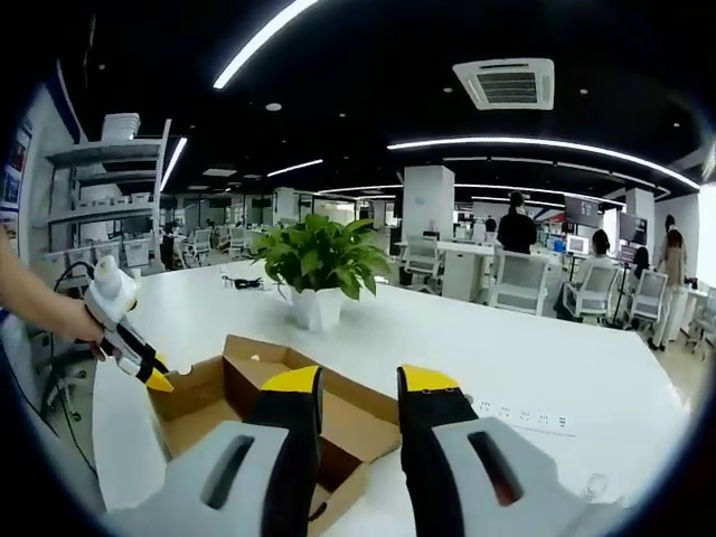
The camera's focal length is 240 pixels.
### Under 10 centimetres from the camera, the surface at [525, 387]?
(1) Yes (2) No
2

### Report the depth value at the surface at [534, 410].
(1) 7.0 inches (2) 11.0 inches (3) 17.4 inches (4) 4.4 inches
2

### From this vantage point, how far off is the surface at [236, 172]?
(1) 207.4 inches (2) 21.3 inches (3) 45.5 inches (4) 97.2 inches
1

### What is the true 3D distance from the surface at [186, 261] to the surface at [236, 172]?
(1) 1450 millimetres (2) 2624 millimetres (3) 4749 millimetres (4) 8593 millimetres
2

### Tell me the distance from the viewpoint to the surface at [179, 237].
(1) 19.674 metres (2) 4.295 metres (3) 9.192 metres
2

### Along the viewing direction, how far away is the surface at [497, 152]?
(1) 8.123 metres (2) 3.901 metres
2

